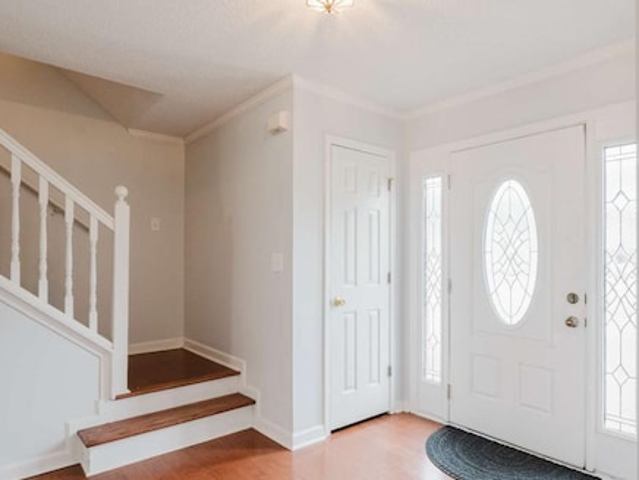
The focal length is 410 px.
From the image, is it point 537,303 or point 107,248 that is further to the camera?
point 107,248

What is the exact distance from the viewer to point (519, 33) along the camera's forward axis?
2.22 m

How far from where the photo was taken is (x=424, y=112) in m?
3.31

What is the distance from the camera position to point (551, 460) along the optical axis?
251 cm

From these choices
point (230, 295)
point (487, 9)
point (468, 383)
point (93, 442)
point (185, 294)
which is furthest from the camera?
point (185, 294)

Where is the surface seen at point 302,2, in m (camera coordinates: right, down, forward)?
(-0.08, -1.13, 2.00)

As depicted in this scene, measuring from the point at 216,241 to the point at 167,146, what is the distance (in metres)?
1.33

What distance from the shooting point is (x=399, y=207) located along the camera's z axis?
3.42 meters

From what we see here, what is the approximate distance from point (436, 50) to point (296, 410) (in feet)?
7.94

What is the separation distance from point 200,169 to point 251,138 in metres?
1.01

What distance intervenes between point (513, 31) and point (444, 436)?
259 centimetres

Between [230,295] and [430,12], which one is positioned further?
[230,295]

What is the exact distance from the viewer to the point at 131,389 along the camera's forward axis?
9.28 feet

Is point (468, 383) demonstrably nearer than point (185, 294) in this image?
Yes

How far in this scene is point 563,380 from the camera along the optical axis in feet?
8.16

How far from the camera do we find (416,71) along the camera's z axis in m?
2.70

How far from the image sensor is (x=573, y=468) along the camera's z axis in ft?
7.89

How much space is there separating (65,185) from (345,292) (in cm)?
198

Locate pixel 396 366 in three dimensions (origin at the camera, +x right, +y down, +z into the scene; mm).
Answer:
(638, 1042, 3362)

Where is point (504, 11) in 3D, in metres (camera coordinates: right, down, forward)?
(0.91, -1.12, 2.04)

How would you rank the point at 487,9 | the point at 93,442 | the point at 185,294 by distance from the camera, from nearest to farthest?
the point at 487,9 → the point at 93,442 → the point at 185,294

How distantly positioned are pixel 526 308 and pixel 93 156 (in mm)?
3911

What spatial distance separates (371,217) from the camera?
10.6 ft
